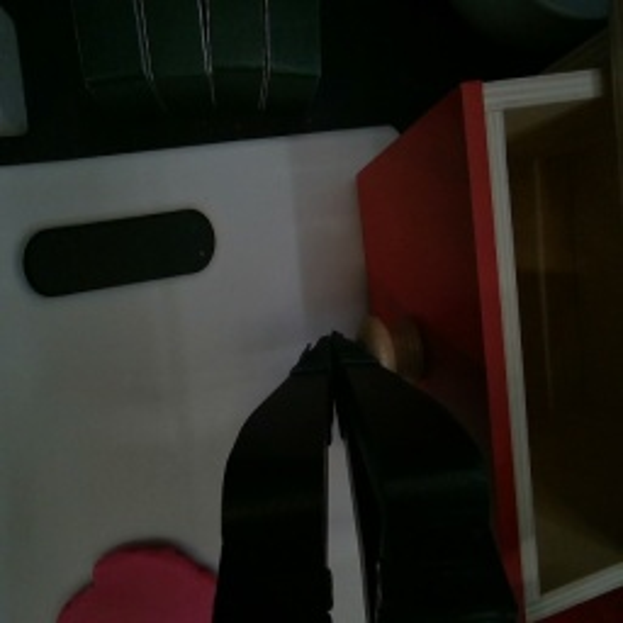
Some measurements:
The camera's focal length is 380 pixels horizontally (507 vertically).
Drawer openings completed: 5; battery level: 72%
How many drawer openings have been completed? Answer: 5 drawer openings
does the spot at (115, 517) sit further than 40 centimetres away from the lens Answer: no
Along the viewing direction, how far away is the white board seen at (217, 341)? No need to be exact. Answer: The white board seen at (217, 341) sits about 18 centimetres away.
Quick one: depth of the spot at (174, 539)? No need to be exact. Answer: It's 18 centimetres away.
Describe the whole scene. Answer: A black gripper reaches over a pale board with a dark, rounded slot in it, its tips close to a wooden knob on a red-fronted drawer. The drawer is open, showing its wooden inside. A pink object lies at the bottom of the view, and a dark green object sits at the top.
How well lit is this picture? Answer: The picture is dim, with the darker areas hard to make out.
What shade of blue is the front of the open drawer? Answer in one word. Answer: Red
Judging by depth only, is the spot at (37, 215) nearer to the viewer than the spot at (344, 86)? Answer: yes
